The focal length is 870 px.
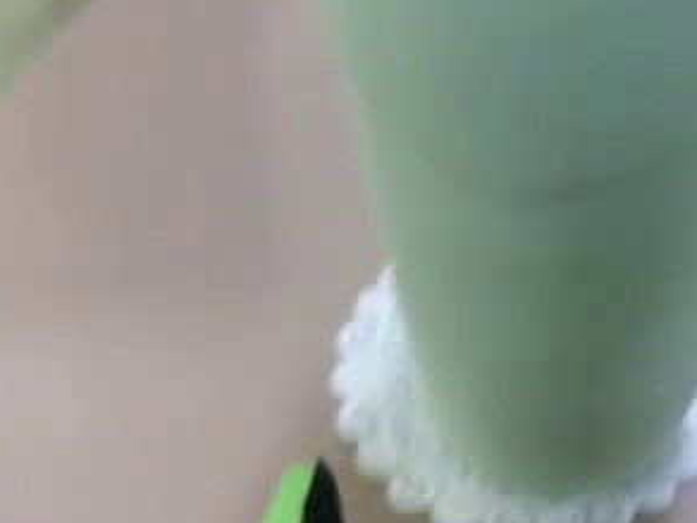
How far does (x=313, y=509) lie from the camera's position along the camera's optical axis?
134 millimetres

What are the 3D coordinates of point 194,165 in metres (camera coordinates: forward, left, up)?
(0.280, 0.051, 0.030)

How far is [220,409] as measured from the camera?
0.217 metres

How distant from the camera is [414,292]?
15.1 cm

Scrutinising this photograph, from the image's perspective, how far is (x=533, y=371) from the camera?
14.4 cm

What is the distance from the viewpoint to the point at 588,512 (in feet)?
0.597

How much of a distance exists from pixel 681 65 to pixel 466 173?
0.033 meters

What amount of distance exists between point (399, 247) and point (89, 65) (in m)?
0.226

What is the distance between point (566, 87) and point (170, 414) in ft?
0.510

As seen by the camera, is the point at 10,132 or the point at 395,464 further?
the point at 10,132

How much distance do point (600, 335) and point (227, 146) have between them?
178 millimetres

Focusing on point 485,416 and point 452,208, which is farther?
point 485,416

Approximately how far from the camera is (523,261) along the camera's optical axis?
12.0 centimetres

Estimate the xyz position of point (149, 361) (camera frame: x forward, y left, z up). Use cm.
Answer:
(23.0, 5.4, -2.7)

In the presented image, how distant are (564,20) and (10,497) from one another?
18.5 cm

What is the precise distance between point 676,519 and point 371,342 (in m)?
0.088

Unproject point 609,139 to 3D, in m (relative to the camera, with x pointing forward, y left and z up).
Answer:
(0.097, -0.030, 0.014)

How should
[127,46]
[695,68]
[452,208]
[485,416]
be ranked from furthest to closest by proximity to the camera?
1. [127,46]
2. [485,416]
3. [452,208]
4. [695,68]

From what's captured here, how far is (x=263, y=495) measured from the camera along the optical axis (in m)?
0.200

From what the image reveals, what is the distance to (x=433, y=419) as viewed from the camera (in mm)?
196

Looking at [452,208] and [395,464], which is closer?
[452,208]

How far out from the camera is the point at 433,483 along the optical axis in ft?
0.639

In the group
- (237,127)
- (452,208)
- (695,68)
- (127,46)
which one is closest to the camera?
(695,68)
